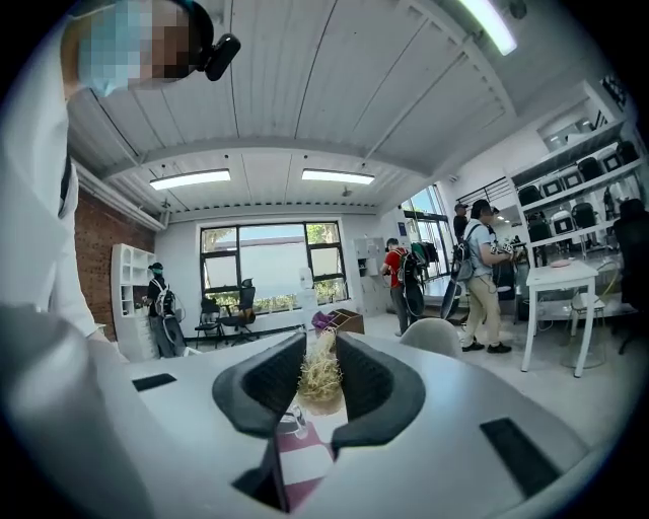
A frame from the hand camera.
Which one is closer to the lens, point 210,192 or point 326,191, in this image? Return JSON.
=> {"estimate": "point 210,192"}
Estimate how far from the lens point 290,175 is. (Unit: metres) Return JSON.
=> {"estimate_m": 2.51}
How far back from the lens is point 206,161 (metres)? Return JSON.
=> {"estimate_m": 1.70}
